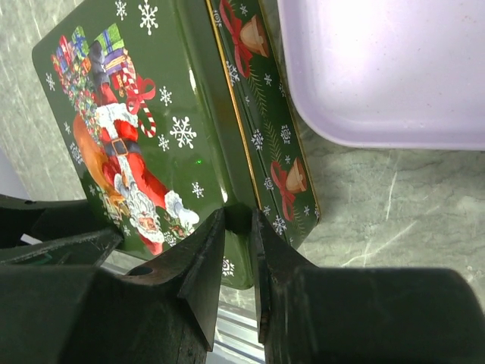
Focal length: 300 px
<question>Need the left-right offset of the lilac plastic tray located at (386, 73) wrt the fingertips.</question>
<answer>It comes to 7.0 cm to the right.</answer>
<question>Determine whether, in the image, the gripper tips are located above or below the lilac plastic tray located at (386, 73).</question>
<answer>In the image, the gripper tips are below the lilac plastic tray located at (386, 73).</answer>
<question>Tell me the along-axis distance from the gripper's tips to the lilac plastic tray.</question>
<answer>Approx. 4.7 cm.</answer>
